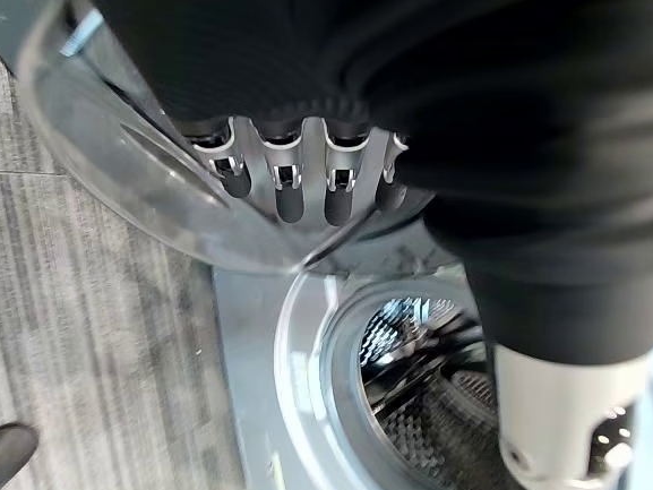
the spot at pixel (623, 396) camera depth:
0.066 metres
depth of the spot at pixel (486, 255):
0.067 metres
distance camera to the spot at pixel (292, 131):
0.126 metres
